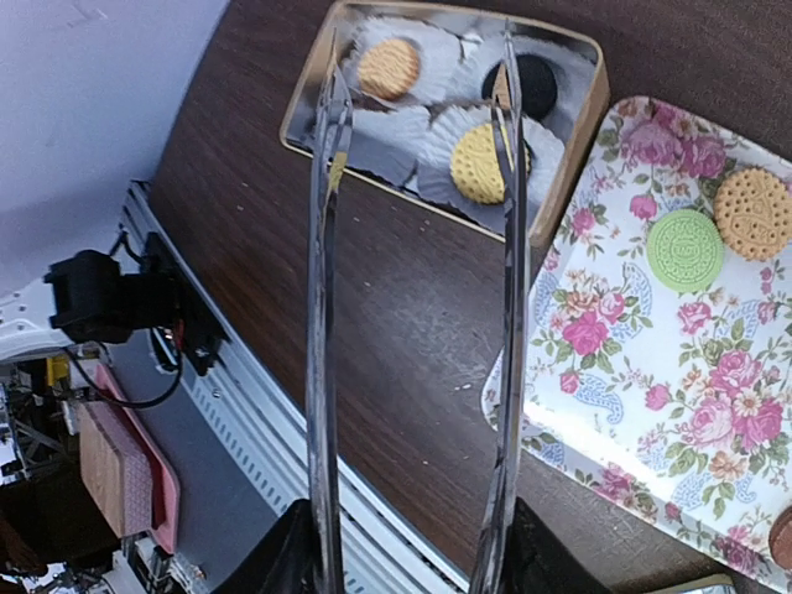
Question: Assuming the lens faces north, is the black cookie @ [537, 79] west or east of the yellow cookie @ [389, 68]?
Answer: East

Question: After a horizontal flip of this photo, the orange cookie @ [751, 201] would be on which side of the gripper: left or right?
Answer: Left

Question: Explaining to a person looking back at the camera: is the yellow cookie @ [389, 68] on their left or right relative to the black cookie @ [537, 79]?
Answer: Right

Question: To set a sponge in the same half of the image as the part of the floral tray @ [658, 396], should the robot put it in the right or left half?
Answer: Right

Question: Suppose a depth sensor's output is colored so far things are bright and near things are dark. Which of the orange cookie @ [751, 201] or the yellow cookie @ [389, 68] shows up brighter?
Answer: The yellow cookie

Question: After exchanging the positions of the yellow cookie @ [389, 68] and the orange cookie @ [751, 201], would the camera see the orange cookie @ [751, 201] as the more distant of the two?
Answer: Yes

